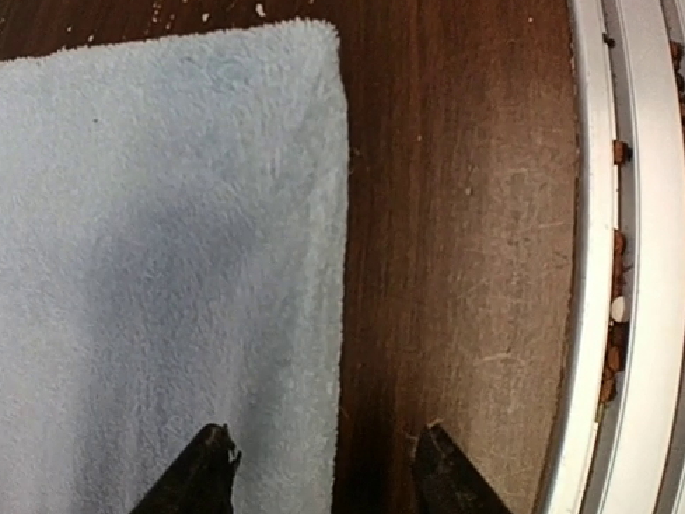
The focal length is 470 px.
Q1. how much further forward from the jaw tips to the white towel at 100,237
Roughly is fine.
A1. 0.06 meters forward.

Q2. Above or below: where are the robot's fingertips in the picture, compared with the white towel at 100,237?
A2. The robot's fingertips appear below the white towel at 100,237 in the picture.

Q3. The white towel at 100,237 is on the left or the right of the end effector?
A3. Should be left.

